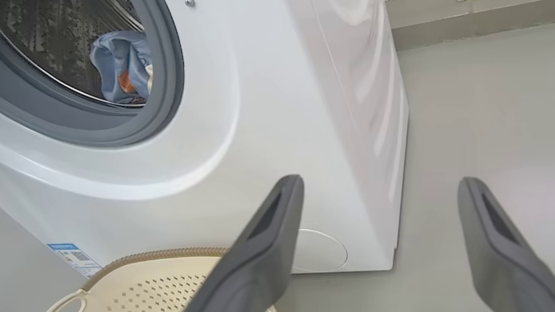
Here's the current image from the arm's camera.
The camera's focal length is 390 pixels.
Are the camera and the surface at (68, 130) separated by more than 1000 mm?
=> No.
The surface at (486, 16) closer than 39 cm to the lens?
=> No.
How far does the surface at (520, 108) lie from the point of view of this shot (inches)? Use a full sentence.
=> From the viewpoint of this photo, the surface at (520, 108) is 27 in away.
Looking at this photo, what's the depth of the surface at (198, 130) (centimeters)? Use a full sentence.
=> The surface at (198, 130) lies at roughly 46 cm from the camera.
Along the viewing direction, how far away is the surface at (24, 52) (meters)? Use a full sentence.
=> From the viewpoint of this photo, the surface at (24, 52) is 0.56 m away.
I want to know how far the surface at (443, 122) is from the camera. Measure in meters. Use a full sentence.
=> The camera sees the surface at (443, 122) at a depth of 0.73 m.
